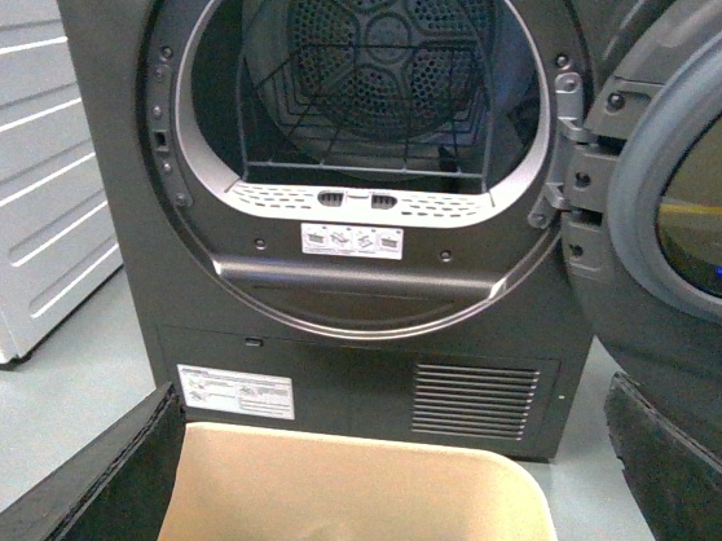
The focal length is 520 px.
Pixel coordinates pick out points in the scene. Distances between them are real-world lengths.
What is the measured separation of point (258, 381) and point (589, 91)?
529 mm

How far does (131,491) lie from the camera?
0.254ft

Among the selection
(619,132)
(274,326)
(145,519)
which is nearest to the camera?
(145,519)

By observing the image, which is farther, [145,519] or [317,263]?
[317,263]

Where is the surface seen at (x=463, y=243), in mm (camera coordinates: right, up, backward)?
(114, 29, -577)

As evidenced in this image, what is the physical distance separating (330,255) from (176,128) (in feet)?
0.729

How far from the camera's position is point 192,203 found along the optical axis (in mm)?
600

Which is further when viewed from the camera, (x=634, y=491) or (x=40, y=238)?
(x=40, y=238)

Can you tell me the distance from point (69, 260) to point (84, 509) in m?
1.035

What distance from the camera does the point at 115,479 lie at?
0.240 ft

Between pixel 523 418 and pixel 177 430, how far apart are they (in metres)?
0.656

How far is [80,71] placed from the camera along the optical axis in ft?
1.689

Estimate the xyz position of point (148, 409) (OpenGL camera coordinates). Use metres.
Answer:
(-0.037, -0.024, -0.087)

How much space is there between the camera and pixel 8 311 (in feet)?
2.741

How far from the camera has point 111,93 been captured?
0.522 meters

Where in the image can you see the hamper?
(353, 489)

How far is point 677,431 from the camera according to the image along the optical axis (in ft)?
0.267

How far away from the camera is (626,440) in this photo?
94 mm
